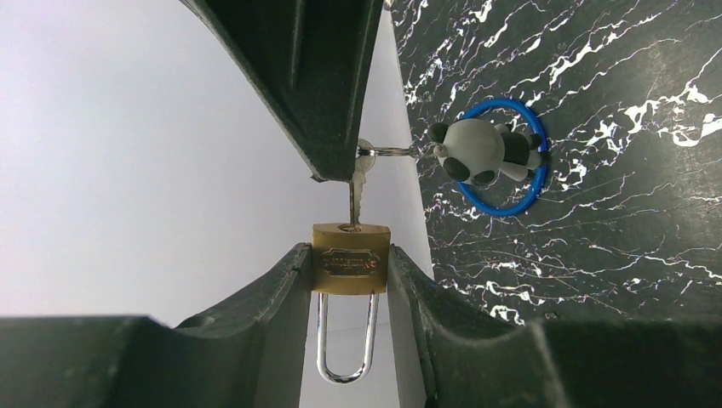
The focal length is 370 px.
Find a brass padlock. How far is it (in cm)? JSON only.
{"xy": [349, 246], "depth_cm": 13.7}
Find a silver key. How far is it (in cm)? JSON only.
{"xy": [364, 161], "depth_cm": 13.5}
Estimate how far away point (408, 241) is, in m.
0.799
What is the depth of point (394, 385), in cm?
72.9
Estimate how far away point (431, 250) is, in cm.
77.9
